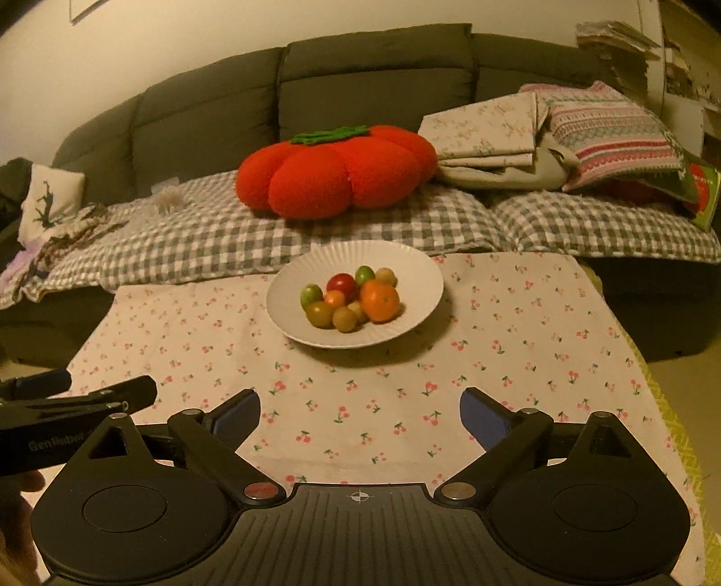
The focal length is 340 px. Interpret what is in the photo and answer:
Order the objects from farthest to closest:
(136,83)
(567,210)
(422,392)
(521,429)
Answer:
(136,83), (567,210), (422,392), (521,429)

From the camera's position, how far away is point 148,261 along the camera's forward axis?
52.1 centimetres

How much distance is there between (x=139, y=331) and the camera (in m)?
0.436

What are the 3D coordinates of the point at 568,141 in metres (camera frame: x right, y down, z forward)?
(0.409, -0.338, 0.512)

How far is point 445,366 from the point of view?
333 millimetres

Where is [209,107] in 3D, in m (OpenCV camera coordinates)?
(-0.489, -0.656, 0.855)

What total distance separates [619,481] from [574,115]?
2.428ft

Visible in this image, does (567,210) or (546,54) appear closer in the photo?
(567,210)

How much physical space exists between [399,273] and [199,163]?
2.775 ft

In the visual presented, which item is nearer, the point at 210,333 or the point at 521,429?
the point at 521,429

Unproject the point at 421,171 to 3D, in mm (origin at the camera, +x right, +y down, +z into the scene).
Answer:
(98, -231, 513)

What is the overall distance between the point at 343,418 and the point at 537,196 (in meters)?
0.520

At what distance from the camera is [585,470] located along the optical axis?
0.055 meters

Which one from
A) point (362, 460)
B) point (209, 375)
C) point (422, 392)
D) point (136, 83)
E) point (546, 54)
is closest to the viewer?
point (362, 460)

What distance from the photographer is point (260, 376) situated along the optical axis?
347 mm

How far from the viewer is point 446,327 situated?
14.86 inches

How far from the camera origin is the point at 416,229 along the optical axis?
493 mm

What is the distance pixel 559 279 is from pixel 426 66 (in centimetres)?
74.1

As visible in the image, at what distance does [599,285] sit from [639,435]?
29.2cm

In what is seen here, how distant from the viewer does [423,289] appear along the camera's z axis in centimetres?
38.9

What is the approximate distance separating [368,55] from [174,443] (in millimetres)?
1046

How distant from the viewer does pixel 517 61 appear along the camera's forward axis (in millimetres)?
719

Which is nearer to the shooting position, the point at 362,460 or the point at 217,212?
the point at 362,460
